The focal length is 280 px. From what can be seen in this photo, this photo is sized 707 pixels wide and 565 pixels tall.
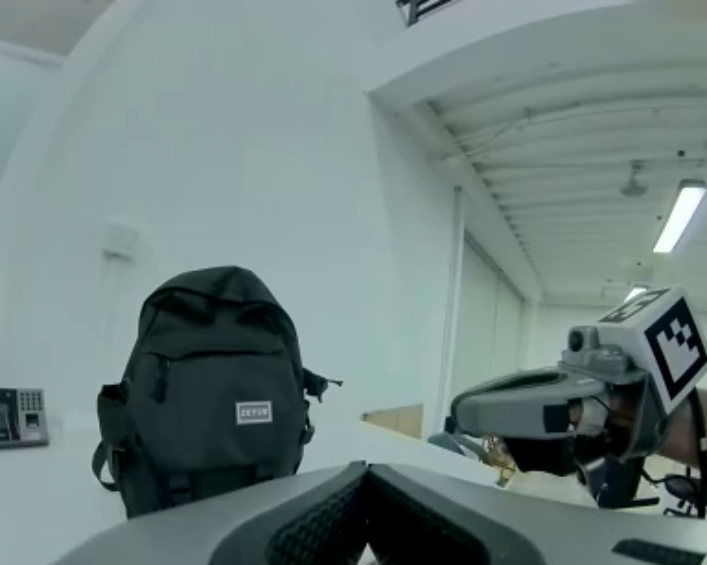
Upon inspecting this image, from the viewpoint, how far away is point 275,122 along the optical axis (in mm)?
1044

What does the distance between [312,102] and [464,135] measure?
130.9 centimetres

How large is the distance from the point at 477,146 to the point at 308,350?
202.0 cm

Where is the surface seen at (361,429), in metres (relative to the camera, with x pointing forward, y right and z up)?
(0.988, 0.030, -0.577)

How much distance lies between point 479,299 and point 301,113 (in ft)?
9.112

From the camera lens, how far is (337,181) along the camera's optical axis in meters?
1.280

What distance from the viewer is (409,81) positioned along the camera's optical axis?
139.6 cm

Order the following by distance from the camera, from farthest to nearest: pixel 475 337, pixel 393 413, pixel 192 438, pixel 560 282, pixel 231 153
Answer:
pixel 560 282
pixel 475 337
pixel 393 413
pixel 231 153
pixel 192 438

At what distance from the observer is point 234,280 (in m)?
0.460

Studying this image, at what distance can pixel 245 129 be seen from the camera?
37.48 inches

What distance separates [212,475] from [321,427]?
831 mm

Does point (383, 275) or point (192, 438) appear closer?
point (192, 438)

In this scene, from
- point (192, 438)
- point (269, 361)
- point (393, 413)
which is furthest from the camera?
point (393, 413)

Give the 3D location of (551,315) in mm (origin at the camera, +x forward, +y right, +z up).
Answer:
(4885, 4018, -540)

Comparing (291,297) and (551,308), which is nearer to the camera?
(291,297)

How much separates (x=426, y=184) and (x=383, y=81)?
74.2 cm

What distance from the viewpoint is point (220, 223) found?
870 millimetres

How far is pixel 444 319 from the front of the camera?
204.6 centimetres

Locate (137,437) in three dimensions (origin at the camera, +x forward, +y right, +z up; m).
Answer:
(0.252, -0.265, -0.174)

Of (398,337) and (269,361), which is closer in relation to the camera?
(269,361)

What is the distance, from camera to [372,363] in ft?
4.529

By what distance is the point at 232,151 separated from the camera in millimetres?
913

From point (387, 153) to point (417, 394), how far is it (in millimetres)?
1516
